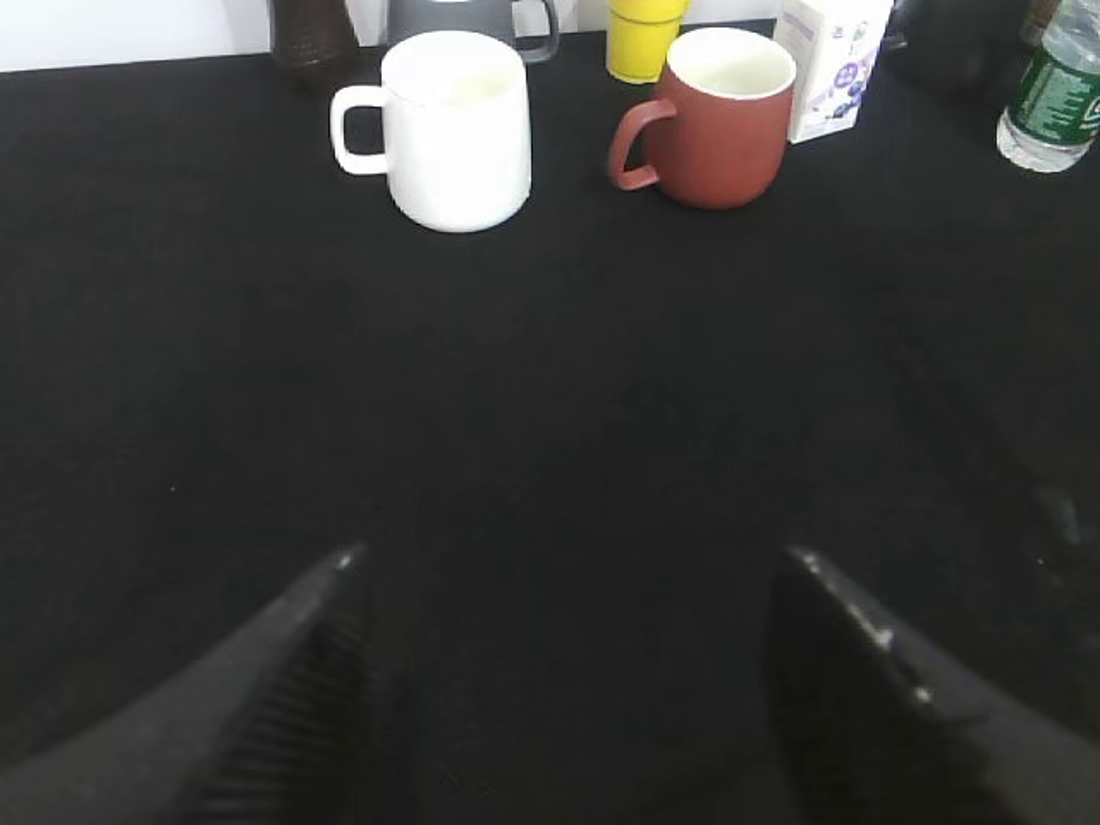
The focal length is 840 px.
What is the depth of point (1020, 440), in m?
0.41
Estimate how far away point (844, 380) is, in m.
0.43
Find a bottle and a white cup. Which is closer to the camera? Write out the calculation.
Bottle: at (315, 43), depth ≈ 56.0 cm
White cup: at (452, 85), depth ≈ 50.2 cm
Comparison: 50.2 < 56.0
Closer: white cup
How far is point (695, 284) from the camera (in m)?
0.47
